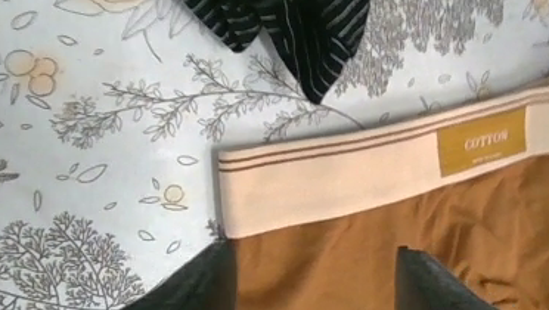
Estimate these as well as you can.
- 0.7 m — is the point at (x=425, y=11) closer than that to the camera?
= Yes.
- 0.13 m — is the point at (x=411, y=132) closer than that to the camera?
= No.
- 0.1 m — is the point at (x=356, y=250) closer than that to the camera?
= No.
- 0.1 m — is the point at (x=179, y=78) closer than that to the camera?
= No.
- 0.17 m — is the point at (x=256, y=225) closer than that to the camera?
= No.
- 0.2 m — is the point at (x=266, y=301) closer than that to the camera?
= No.
